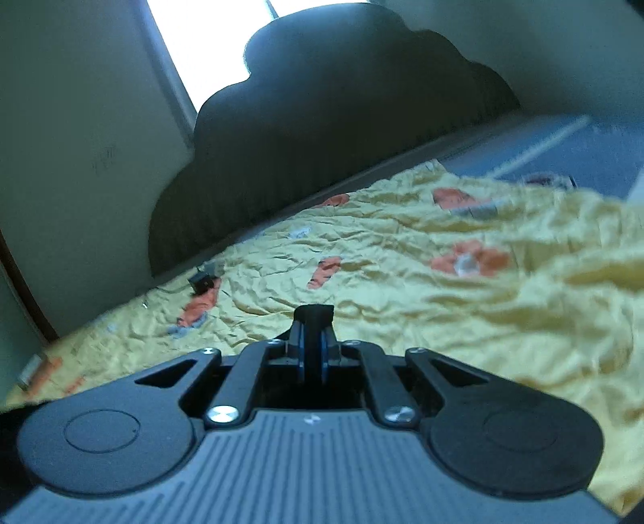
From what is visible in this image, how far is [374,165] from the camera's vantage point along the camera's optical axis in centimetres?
127.6

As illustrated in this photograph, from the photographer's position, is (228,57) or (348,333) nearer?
(348,333)

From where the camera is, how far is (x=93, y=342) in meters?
0.627

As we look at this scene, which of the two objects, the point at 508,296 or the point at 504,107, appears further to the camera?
the point at 504,107

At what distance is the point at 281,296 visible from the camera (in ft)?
1.470

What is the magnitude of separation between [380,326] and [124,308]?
81.7cm

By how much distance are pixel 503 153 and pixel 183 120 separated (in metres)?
1.201

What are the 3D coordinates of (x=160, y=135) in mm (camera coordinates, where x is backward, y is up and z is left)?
(-1064, 498, 639)

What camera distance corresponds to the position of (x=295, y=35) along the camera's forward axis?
1.044 m

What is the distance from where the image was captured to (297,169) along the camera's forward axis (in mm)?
1201

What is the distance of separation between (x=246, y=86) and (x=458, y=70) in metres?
1.127

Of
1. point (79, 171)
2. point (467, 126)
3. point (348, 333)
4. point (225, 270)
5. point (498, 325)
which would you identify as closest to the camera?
point (498, 325)

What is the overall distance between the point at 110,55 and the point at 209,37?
47.8cm

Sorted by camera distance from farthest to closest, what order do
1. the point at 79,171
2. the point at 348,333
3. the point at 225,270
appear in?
the point at 79,171
the point at 225,270
the point at 348,333

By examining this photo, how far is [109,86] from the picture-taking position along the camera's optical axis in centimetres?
93.7

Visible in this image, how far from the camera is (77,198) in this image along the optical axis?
101.8 centimetres

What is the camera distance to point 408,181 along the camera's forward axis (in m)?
0.724

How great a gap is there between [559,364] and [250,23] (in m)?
1.517

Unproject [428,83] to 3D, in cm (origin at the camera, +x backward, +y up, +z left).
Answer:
(-124.2, 85.4, -57.8)

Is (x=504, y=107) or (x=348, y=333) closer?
(x=348, y=333)

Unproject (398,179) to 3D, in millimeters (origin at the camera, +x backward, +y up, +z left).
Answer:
(-752, 197, -225)

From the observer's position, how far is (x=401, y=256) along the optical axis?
1.332 feet

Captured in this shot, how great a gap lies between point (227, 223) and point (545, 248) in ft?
3.642
